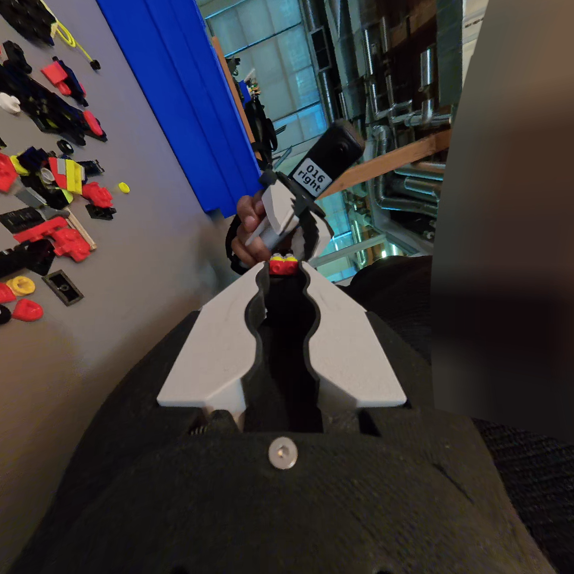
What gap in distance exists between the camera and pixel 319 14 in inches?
174.27

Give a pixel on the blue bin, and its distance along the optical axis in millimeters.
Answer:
[185,101], 315 millimeters

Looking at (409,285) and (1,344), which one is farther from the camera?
(409,285)

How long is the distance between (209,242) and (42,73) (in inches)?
8.51

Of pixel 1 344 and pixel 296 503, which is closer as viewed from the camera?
pixel 296 503

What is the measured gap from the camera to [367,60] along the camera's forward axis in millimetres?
3662

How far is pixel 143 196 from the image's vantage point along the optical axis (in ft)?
0.727

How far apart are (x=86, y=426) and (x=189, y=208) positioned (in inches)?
10.98

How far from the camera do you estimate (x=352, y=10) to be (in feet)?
11.717

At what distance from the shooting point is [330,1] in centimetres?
384.8

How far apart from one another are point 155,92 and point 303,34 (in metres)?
6.770

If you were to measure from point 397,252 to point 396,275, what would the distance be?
435.4cm

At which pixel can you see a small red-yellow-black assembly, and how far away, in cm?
[281, 264], 13.8 cm

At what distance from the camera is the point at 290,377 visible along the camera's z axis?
0.848 ft

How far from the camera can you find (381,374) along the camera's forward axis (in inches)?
2.79

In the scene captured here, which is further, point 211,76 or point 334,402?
point 211,76

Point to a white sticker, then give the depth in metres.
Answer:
(310, 179), 0.291 metres

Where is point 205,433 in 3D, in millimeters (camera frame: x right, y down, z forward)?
(-21, 37, 62)

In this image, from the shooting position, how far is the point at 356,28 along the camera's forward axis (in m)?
3.653

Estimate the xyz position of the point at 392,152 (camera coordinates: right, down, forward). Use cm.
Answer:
(119.3, -151.5, 274.1)
